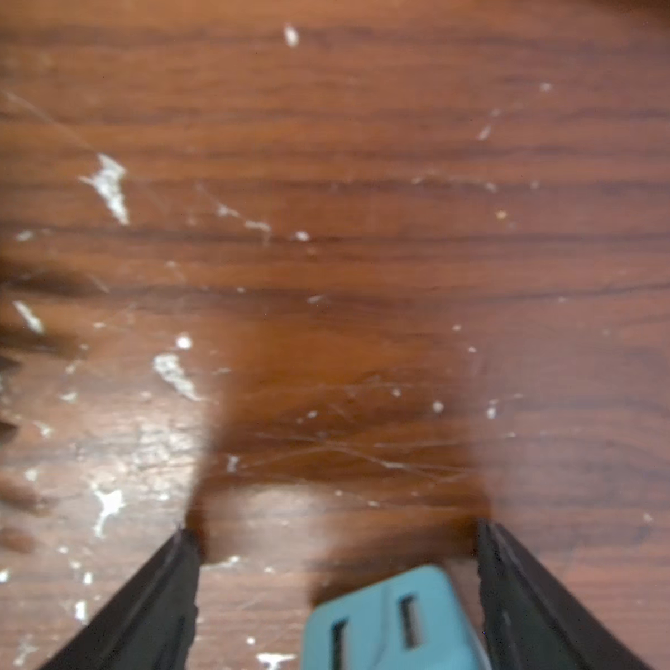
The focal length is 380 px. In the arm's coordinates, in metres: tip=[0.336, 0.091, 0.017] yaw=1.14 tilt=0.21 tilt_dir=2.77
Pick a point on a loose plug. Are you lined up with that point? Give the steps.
Loose plug: pixel (394, 620)
Where the gripper would land: (322, 541)
Gap right in the image ≈ 0.017 m
Gap up in the image ≈ -0.011 m
Image right, in the arm's axes = (cos(yaw), sin(yaw)) = (cos(1.14), sin(1.14)) = (0.418, 0.909)
Image up, in the arm's axes = (-sin(yaw), cos(yaw)) = (-0.909, 0.418)
Move = gap right × image right + gap up × image up = 0.017 × (0.418, 0.909) + (-0.011) × (-0.909, 0.418) = (0.017, 0.011) m
Goal = tip + move = (0.336, 0.091) + (0.017, 0.011) = (0.353, 0.102) m
Length of the move = √(0.017² + 0.011²) = 0.02025 m
Lined up (within 0.02 m)? 0.02025 ≥ 0.02, so no
